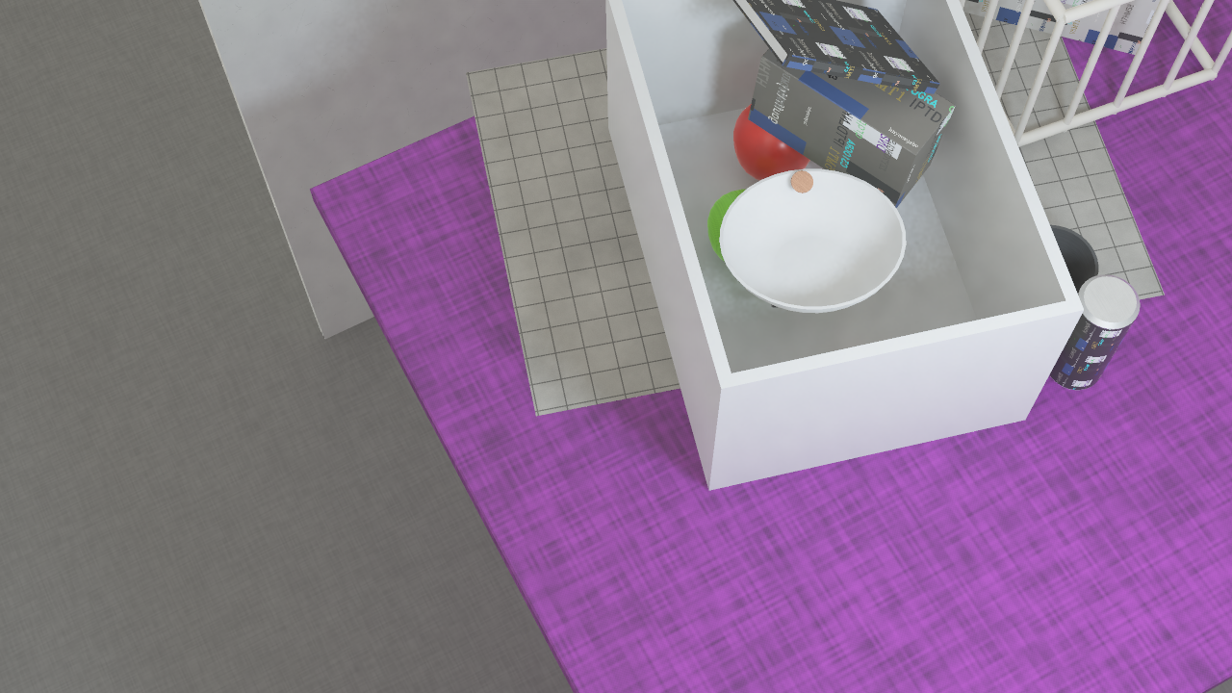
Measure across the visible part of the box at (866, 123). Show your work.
Physical size: about 17.6 cm
Endpoints: (760, 66), (932, 159)
Size in pixels = sqrt((932 - 760)^2 + (159 - 66)^2) = 196 px
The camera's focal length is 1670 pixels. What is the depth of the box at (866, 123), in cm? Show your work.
Distance from the camera = focal length * physical size / size in pixels = 1670 * 17.6 / 196 = 150.0 cm
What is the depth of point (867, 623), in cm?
145.2
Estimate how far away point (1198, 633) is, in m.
1.446
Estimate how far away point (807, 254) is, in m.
1.472
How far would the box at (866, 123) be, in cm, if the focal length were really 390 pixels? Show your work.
Distance from the camera = focal length * physical size / size in pixels = 390 * 17.6 / 196 = 35.0 cm
